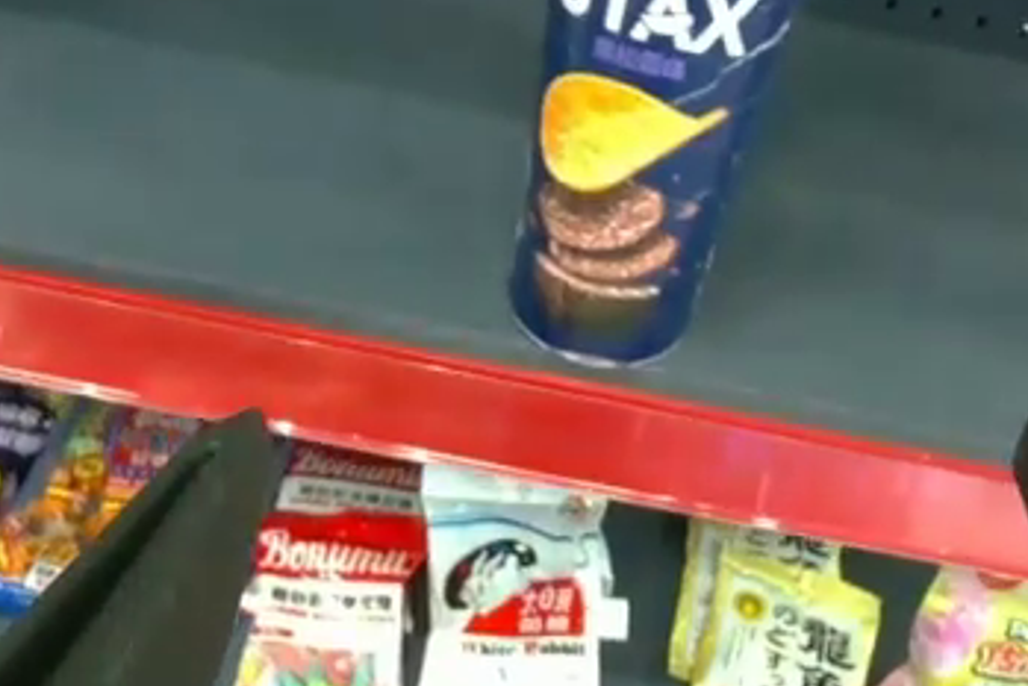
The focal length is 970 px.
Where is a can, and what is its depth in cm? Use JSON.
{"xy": [670, 16], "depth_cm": 23.2}
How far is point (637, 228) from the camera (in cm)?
28.3
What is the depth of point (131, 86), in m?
0.403
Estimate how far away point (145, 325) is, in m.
0.333
